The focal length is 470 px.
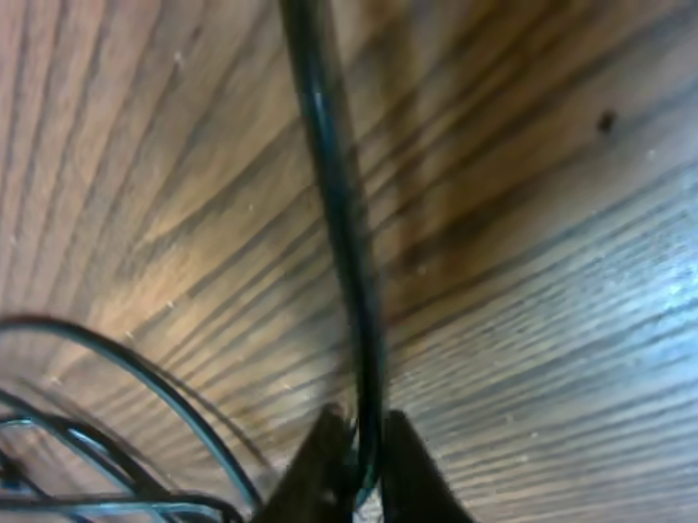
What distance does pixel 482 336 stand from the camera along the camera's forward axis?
92 mm

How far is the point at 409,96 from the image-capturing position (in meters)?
0.073

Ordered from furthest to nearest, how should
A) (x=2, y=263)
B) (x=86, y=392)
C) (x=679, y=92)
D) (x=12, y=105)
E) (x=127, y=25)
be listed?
(x=86, y=392), (x=2, y=263), (x=12, y=105), (x=127, y=25), (x=679, y=92)

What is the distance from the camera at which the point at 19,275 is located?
5.48 inches

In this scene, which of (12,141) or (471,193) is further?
(12,141)

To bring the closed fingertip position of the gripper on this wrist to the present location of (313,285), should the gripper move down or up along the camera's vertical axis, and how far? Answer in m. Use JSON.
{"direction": "up", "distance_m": 0.029}

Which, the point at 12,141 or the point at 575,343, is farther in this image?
the point at 12,141

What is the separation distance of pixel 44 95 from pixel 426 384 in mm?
101

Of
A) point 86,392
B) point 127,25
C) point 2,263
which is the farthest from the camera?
point 86,392

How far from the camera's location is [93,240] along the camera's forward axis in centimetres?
11.9

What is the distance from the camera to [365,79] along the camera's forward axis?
0.242ft

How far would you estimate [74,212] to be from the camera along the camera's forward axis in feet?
0.381

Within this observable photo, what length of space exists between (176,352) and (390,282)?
0.071m

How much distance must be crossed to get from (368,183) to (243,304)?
1.83 inches

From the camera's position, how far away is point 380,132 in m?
0.078

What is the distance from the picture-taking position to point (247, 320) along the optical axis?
11.5 cm

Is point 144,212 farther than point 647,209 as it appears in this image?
Yes

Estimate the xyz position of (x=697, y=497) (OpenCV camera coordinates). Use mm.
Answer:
(74, 50, 95)

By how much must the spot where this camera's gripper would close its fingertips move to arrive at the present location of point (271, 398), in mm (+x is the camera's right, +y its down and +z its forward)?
(-26, 3, 33)

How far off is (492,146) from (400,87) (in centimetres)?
1.7

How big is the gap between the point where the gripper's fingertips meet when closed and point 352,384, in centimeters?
2.0

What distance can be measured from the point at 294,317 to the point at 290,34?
5.9cm

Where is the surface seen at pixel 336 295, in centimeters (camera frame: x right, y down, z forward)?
(-0.2, 0.7, 10.0)

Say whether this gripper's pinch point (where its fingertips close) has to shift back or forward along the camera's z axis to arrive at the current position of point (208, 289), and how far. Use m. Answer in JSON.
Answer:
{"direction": "forward", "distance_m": 0.019}

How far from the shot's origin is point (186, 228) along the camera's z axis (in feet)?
0.345

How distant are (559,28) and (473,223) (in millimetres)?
32

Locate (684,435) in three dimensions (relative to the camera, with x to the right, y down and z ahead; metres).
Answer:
(0.066, 0.034, 0.088)
